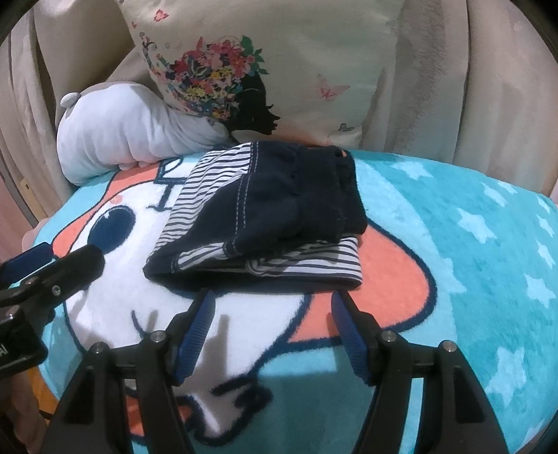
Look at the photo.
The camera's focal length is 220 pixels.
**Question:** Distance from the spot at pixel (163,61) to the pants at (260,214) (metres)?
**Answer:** 0.257 meters

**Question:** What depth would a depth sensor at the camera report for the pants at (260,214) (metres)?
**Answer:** 0.147 meters

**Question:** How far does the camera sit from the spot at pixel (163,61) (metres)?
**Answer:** 0.199 meters

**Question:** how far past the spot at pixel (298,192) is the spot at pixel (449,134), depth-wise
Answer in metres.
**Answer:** 0.084 meters

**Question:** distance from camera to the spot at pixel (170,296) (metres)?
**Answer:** 0.160 meters

